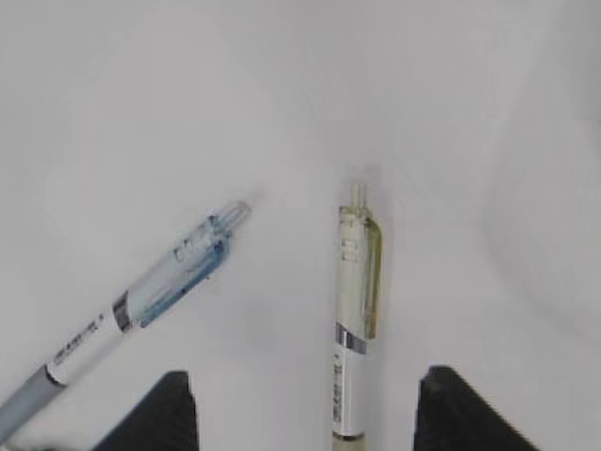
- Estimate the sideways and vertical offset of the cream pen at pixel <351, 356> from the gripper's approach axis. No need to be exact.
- Right by 0.02m; down by 0.06m
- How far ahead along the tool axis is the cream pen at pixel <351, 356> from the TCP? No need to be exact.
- Approx. 0.11m
